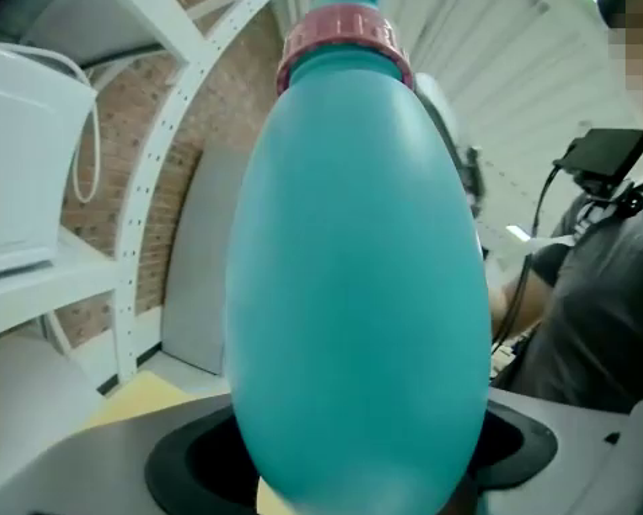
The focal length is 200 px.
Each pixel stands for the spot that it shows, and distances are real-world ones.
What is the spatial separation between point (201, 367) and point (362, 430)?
5.725 feet

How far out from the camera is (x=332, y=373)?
0.142ft

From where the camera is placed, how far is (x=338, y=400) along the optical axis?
0.043 metres

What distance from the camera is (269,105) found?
1.684 metres

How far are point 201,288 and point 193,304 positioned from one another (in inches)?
5.39

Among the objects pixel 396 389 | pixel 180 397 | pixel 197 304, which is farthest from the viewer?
pixel 197 304

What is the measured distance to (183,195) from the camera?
125.9 cm

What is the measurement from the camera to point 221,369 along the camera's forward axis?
1305 mm

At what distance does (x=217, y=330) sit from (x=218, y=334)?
1.17 inches

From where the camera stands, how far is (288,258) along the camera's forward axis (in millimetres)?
50

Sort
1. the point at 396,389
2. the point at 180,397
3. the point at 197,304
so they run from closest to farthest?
1. the point at 396,389
2. the point at 180,397
3. the point at 197,304

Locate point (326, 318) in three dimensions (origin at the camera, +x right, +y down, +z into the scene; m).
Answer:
(0.001, 0.014, 0.045)

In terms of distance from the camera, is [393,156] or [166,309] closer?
[393,156]

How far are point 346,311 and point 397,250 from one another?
0.71 inches

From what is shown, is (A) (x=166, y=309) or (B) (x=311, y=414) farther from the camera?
(A) (x=166, y=309)

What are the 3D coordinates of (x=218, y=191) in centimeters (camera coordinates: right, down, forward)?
(-62.4, -40.5, 119.4)

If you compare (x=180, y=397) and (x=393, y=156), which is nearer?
(x=393, y=156)

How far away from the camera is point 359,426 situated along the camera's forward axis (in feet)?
0.134

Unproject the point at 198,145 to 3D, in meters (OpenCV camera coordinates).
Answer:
(-0.799, -0.726, 1.190)

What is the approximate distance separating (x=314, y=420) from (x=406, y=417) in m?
0.025

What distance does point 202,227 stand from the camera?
121.8 centimetres

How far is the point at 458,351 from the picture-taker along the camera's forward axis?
0.137ft

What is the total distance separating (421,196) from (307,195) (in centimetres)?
2.8
